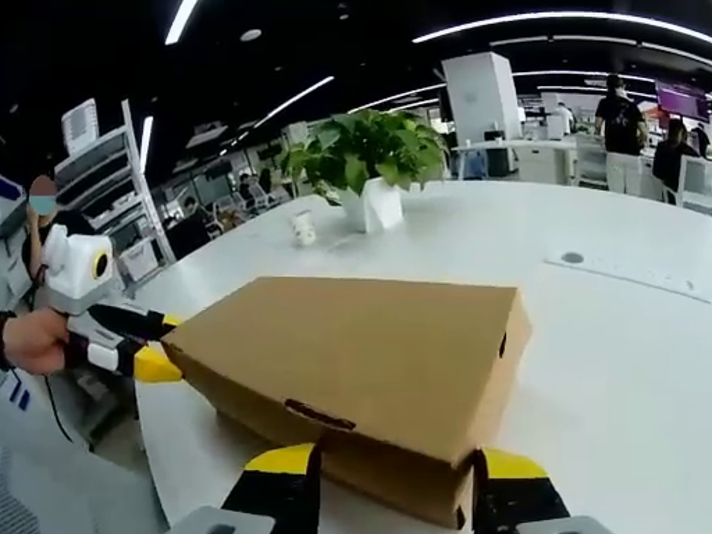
How much distance lies between the point at (163,376) and the point at (435,466), point to point?
A. 15 centimetres
B. 36 centimetres
C. 23 centimetres
D. 56 centimetres
-> C
Say whether the point at (163,376) sits closer to the lens than the point at (181,413) does.
A. No
B. Yes
-> B
So how far away from us is the point at (156,249) in this picture?
A. 64 centimetres
B. 111 centimetres
C. 190 centimetres
D. 37 centimetres
-> C
Are the camera and the point at (264,225) separated by more than 200 centimetres?
A. Yes
B. No
-> B
